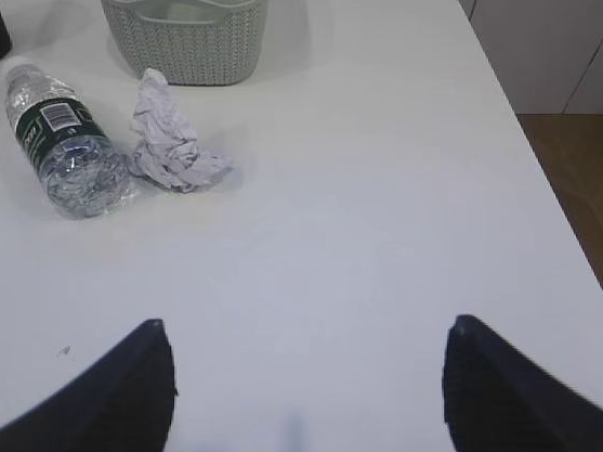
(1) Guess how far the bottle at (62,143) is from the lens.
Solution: The estimated depth of the bottle at (62,143) from the camera is 38.7 centimetres.
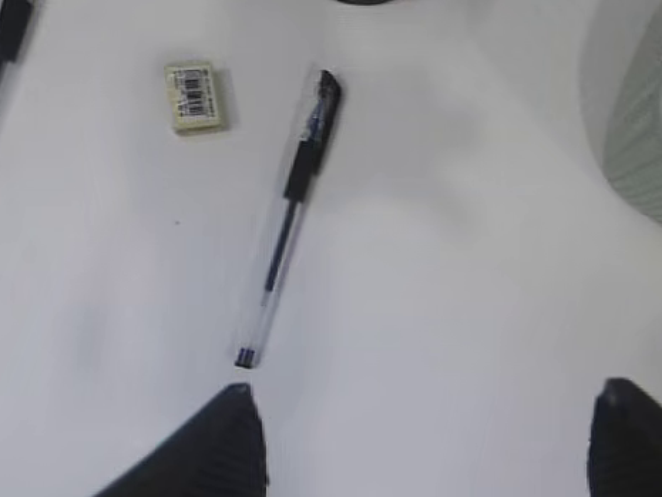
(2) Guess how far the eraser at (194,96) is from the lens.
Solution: The estimated depth of the eraser at (194,96) from the camera is 33.3 centimetres.
